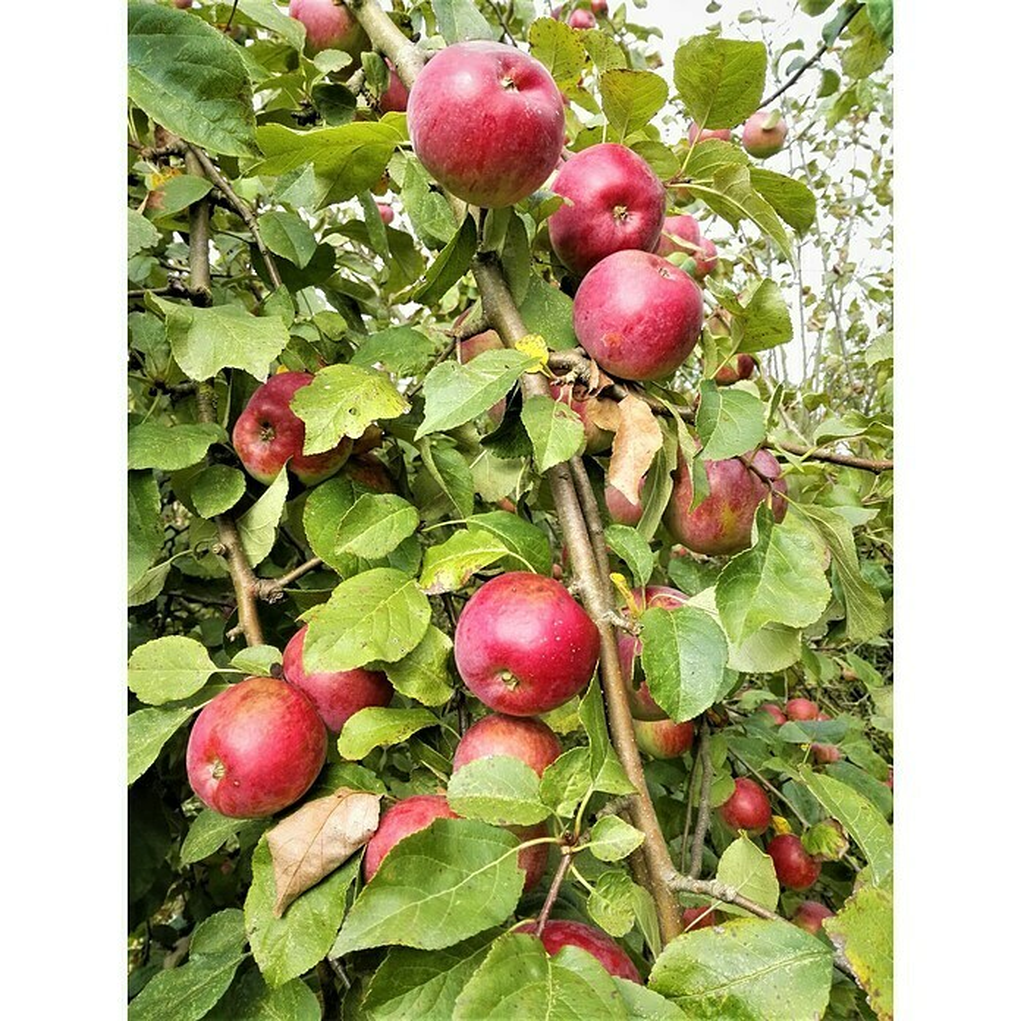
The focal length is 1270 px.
How much is the width of the ripe red apple seen at [486, 122] in mm?
Answer:
~73 mm
For my lab report, what is the width of the green leaf seen at [437, 888] in mm?
Answer:
~48 mm
how far away is the ripe red apple seen at [486, 122] from the camera in this shot
Answer in mm.
Answer:
~590 mm
I'm curious how long the curled dry leaf seen at [319, 841] is. Answer in mm.
Answer:
~69 mm
